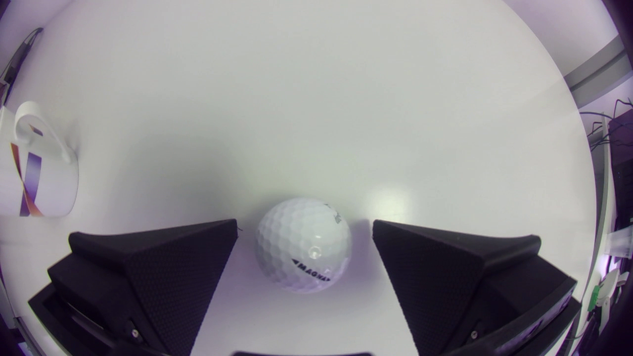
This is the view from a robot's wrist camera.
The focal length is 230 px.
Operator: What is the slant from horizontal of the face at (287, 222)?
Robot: 32 degrees
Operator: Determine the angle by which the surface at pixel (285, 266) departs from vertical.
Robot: 66 degrees
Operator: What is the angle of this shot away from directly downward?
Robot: 9 degrees
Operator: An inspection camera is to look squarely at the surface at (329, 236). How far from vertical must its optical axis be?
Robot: 30 degrees
